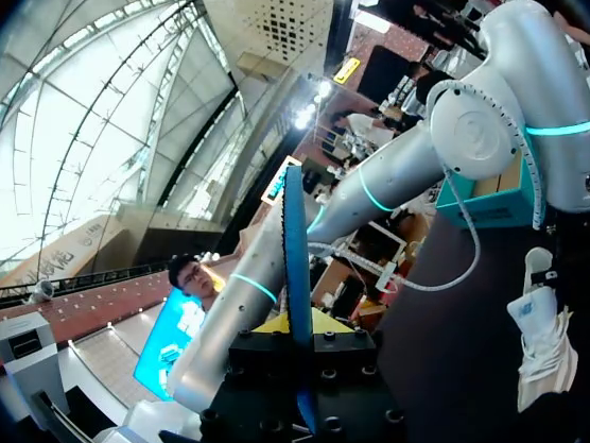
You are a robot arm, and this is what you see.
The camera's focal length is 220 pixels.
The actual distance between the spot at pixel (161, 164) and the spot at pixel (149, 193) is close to 0.75 m.
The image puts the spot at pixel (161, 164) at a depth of 4.45 m.
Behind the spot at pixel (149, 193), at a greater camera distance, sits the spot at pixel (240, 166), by 1.99 m.
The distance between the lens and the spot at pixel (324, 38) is 4.42 m.
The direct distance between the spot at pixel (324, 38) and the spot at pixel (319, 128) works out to 2.90 m.
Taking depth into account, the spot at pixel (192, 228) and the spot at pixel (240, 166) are 2.34 m apart.
